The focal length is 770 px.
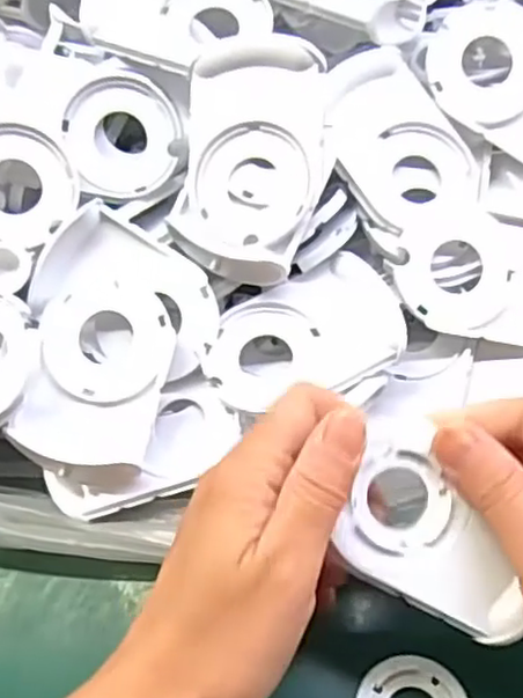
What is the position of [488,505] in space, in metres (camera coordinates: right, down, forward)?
(0.073, 0.050, 0.242)

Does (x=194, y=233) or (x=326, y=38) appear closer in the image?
(x=194, y=233)

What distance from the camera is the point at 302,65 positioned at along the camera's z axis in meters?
0.33

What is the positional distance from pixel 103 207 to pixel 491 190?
0.18 metres

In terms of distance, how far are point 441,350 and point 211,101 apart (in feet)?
0.48

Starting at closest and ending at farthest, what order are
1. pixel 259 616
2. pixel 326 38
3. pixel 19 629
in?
pixel 259 616, pixel 19 629, pixel 326 38

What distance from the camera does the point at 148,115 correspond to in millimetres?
360

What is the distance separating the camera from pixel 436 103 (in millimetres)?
358

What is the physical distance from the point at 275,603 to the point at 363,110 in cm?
23.0

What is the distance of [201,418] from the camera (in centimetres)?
33.1

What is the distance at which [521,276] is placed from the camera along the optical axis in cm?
33.7

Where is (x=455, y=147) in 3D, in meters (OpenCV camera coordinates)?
(0.088, -0.091, 0.354)

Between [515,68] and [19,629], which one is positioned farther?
[515,68]

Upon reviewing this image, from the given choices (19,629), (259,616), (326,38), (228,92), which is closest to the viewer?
(259,616)

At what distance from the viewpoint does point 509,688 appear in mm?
290

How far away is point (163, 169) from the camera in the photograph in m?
0.36

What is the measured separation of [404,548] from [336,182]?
0.552ft

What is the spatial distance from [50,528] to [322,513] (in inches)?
5.08

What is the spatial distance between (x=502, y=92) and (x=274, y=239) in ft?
0.43

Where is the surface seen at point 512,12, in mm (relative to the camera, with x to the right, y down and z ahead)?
(115, -154, 363)

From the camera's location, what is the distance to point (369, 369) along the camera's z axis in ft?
1.06

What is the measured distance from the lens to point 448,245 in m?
0.34
